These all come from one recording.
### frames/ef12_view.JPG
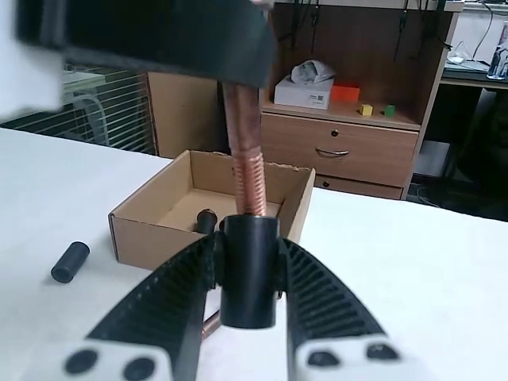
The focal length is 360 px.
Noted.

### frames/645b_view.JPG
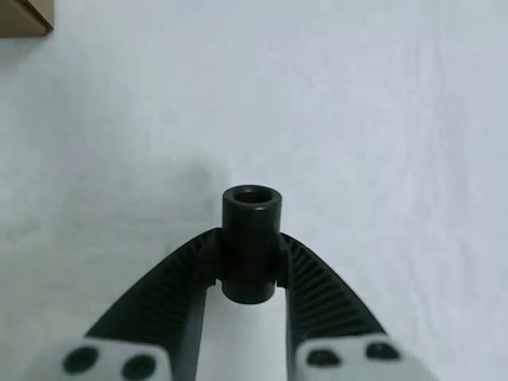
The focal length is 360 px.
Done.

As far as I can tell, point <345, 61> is 16 cm from the camera.
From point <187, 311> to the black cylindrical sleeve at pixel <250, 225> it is 4 cm.
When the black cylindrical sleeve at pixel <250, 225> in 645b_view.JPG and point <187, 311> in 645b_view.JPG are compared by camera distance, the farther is the black cylindrical sleeve at pixel <250, 225> in 645b_view.JPG.
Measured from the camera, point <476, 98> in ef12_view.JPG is 176 cm away.
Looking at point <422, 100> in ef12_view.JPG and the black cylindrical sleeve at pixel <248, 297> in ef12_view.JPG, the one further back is point <422, 100> in ef12_view.JPG.
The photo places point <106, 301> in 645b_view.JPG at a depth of 15 cm.
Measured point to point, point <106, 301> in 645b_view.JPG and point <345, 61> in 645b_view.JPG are 14 cm apart.
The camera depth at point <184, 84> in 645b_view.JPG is 16 cm.
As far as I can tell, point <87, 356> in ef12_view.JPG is 7 cm from the camera.
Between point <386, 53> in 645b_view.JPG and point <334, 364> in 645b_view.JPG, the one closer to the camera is point <334, 364> in 645b_view.JPG.
